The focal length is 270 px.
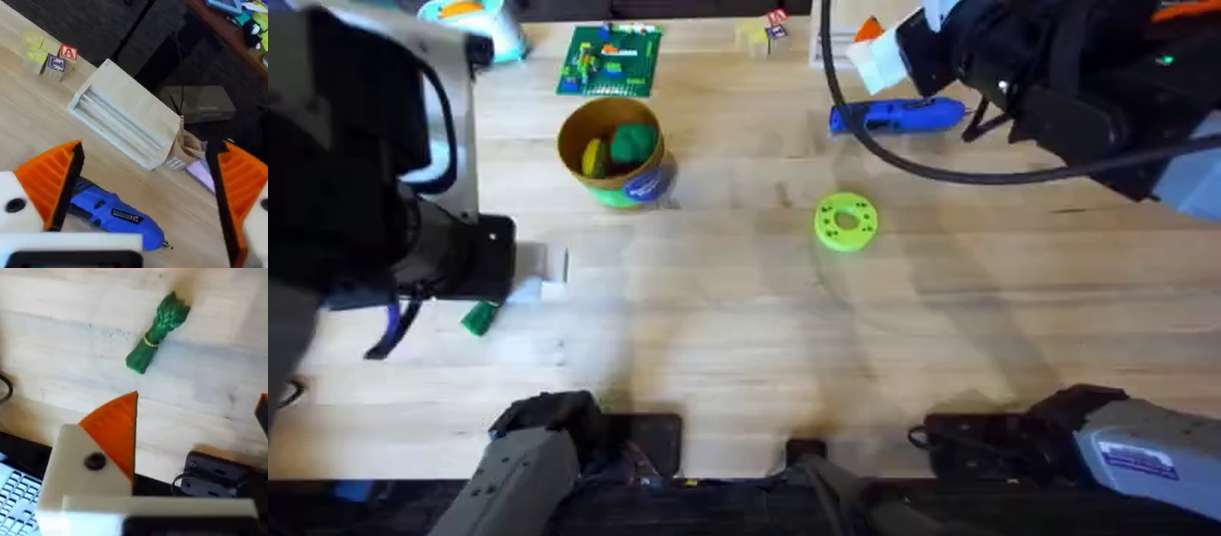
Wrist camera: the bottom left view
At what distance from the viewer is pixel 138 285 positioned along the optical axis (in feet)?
1.056

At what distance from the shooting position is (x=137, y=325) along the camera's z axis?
0.337 metres

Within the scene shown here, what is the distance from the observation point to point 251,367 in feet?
0.993

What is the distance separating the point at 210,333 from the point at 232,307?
0.034 metres

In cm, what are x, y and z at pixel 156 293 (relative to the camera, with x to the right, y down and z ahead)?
(2.6, -12.6, 31.7)

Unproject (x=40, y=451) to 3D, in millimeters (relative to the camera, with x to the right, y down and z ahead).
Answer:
(-169, 89, 481)

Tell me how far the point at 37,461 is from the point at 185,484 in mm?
263

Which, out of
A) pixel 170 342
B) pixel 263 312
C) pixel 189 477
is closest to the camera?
pixel 263 312

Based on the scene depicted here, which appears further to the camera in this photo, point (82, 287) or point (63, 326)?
point (63, 326)

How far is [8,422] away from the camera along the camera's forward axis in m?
0.488

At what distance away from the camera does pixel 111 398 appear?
384 millimetres

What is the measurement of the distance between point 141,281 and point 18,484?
1.297 ft

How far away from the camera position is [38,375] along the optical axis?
1.394ft

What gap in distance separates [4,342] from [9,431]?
0.165 metres

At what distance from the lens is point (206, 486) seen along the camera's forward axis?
1.204 ft

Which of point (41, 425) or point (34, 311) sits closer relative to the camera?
point (34, 311)

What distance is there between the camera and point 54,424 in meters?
0.448

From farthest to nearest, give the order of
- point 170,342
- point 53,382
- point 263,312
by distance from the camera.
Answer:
point 53,382, point 170,342, point 263,312

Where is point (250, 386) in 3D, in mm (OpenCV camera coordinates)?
(132, -17, 310)

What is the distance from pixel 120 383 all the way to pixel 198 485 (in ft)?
0.576

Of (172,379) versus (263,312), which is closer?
(263,312)

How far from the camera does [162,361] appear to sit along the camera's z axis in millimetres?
339

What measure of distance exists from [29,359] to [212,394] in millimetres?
281
